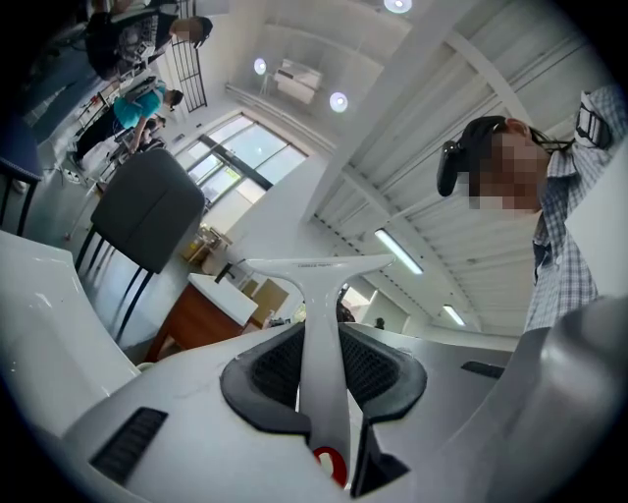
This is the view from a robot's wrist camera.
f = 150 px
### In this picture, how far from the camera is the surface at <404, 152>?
About 4.7 feet from the camera.

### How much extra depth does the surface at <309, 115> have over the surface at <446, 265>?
by 5.6 feet

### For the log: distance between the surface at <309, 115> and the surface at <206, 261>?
It's about 17.9 feet.

